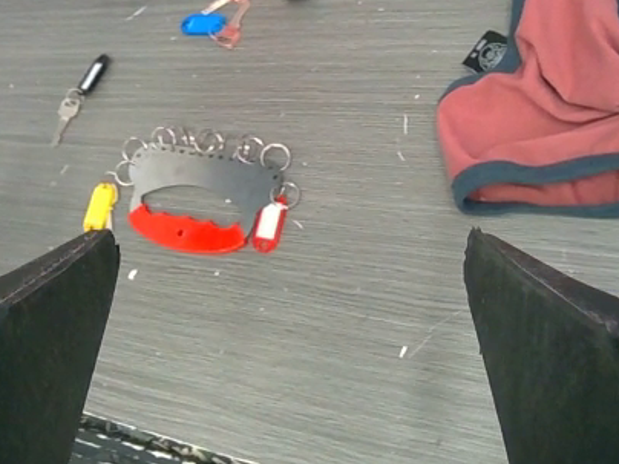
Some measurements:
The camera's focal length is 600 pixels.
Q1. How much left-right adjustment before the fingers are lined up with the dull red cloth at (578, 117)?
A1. 19.2 cm right

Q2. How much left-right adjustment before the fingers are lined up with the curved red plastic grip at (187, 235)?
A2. 8.8 cm left

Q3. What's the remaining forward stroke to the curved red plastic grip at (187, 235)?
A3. approximately 19.9 cm

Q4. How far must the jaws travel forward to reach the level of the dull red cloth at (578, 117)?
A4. approximately 20.7 cm

